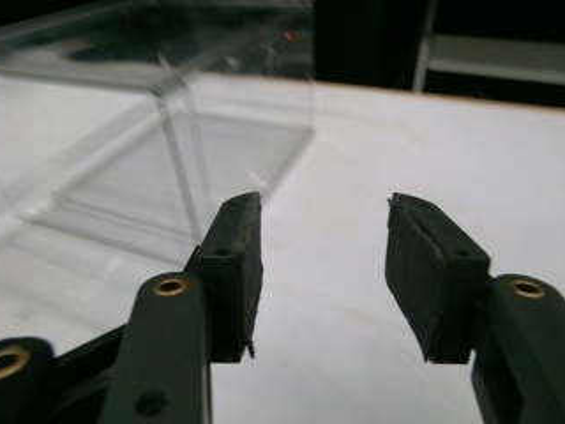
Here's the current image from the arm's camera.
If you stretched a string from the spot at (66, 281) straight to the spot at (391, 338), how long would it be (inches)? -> Around 7 in.
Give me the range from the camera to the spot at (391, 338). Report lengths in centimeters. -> Maybe 19 cm.
